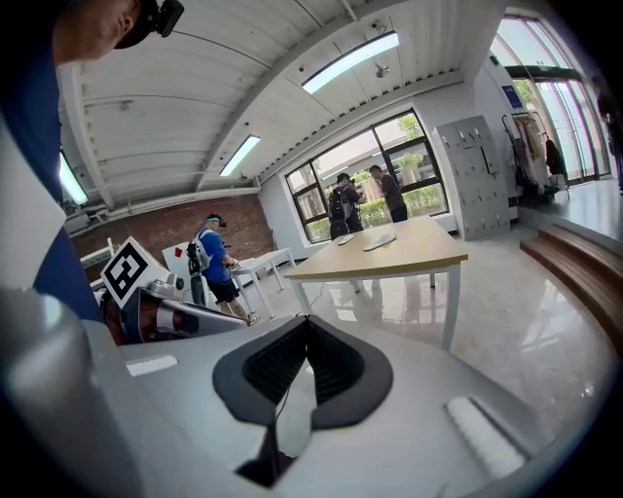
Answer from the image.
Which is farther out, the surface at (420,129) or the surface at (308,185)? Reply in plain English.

The surface at (308,185), I'd say.

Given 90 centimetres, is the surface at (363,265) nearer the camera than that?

Yes.

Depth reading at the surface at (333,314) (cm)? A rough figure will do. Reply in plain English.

The surface at (333,314) sits about 147 centimetres away.

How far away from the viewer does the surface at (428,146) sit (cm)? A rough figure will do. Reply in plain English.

It's roughly 196 centimetres from the lens.

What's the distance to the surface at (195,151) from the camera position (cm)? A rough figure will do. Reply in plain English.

It's about 175 centimetres away.

